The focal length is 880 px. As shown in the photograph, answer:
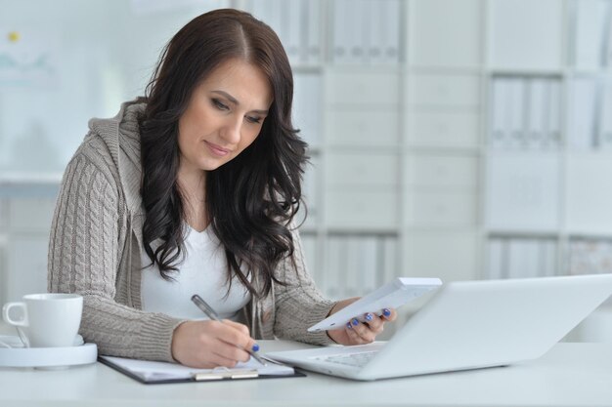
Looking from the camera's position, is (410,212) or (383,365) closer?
(383,365)

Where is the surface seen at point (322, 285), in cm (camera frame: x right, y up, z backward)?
(7, -33, -357)

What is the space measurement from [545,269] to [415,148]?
74 centimetres

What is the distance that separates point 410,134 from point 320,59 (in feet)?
1.56

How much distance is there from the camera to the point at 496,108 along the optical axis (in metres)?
3.57

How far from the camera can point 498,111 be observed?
11.7 ft

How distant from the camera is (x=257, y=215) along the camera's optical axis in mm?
1839

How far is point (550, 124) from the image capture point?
3.58 metres

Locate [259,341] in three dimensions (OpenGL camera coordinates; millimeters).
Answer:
(-80, -237, -1515)

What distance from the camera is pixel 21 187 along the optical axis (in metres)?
3.48

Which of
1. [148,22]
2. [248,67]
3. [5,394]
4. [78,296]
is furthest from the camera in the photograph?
[148,22]

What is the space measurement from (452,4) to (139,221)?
2.28 meters

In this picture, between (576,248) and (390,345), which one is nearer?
(390,345)

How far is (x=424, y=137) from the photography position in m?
3.58

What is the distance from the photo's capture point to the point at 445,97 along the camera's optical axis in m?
3.57

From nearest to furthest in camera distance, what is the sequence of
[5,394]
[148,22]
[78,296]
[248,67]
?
[5,394], [78,296], [248,67], [148,22]

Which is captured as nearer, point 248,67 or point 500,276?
point 248,67

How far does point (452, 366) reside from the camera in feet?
3.99

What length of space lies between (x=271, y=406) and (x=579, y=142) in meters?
2.89

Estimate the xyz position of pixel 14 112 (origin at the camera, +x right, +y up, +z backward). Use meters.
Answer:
(-1.17, 0.36, -3.53)

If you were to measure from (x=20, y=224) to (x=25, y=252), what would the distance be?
0.11 meters

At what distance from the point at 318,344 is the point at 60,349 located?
52 centimetres

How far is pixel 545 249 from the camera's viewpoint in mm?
3629
